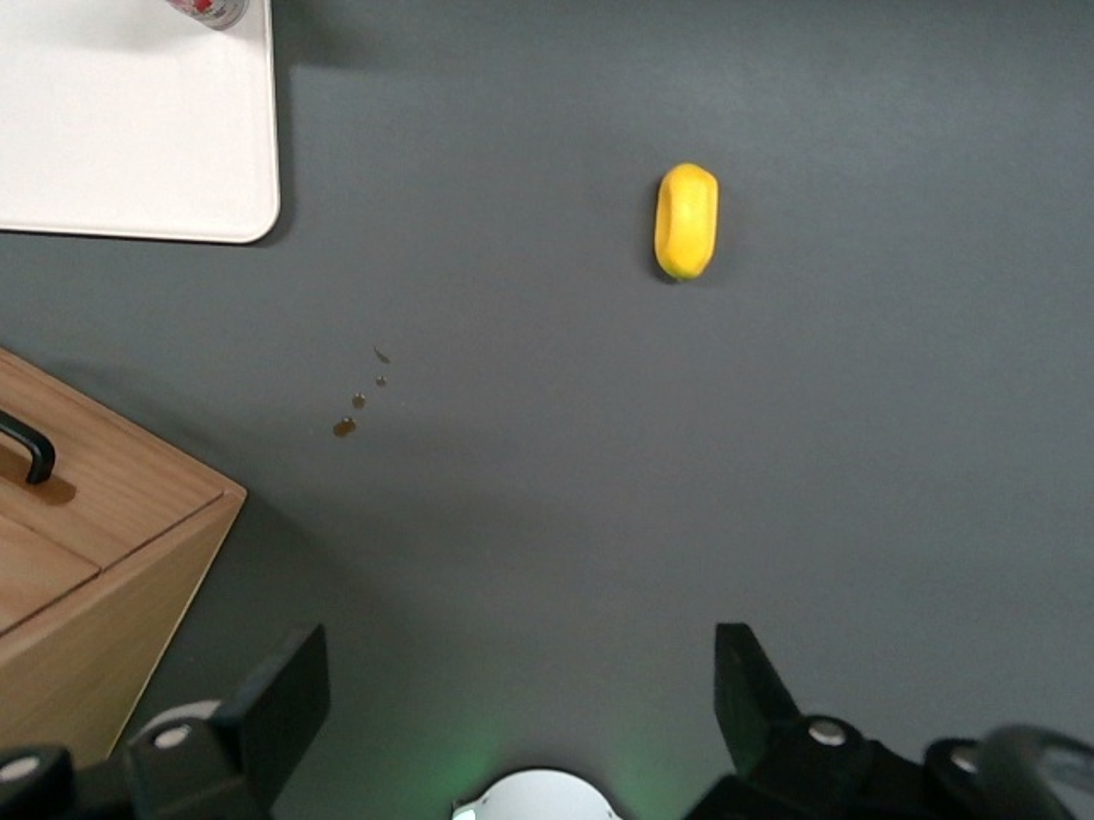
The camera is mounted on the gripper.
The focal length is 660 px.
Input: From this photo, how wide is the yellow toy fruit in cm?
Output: Approximately 4.3 centimeters
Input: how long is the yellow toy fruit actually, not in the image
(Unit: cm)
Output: Approximately 8.1 centimeters
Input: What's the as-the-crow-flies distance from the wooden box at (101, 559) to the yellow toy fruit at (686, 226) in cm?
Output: Approximately 45.7 centimeters
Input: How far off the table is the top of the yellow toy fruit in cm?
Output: Approximately 4.5 centimeters
